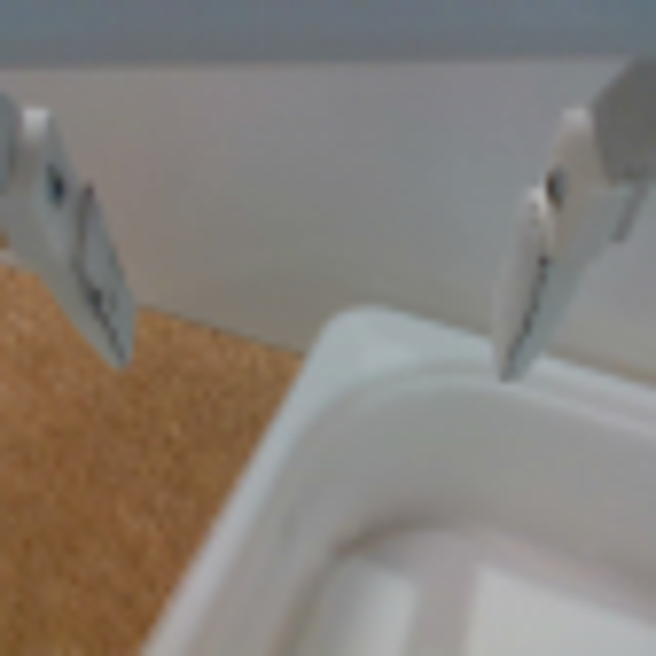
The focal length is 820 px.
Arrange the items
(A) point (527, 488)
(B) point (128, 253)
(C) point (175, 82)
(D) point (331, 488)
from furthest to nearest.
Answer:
(B) point (128, 253) > (C) point (175, 82) > (A) point (527, 488) > (D) point (331, 488)

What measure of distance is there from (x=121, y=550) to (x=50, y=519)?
0.04 m

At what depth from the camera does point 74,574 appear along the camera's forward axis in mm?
361

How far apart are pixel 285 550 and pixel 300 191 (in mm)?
190

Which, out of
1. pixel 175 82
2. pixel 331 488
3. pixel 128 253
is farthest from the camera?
pixel 128 253

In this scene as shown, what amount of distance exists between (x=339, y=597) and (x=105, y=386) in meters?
0.17

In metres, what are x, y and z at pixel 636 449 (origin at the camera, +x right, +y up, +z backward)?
(0.125, -0.050, -0.346)

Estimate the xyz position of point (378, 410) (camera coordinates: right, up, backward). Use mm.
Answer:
(18, -34, -342)

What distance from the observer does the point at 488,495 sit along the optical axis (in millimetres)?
386

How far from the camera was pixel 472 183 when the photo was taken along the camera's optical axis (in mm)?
397

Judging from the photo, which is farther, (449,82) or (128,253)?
(128,253)

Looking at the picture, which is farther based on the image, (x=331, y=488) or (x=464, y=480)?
(x=464, y=480)

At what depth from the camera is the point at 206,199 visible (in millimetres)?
449

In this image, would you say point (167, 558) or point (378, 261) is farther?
point (378, 261)

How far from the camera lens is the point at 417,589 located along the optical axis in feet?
1.21

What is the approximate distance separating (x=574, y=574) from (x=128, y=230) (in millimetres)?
302

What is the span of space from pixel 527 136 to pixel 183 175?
0.18 metres

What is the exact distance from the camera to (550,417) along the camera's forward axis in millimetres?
350

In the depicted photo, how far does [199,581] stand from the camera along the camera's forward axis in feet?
0.85

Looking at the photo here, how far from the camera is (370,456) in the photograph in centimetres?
35.8

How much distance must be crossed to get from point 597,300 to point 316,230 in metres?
0.15

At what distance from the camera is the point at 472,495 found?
1.273ft

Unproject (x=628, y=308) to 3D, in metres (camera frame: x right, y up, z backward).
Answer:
(0.151, 0.011, -0.428)
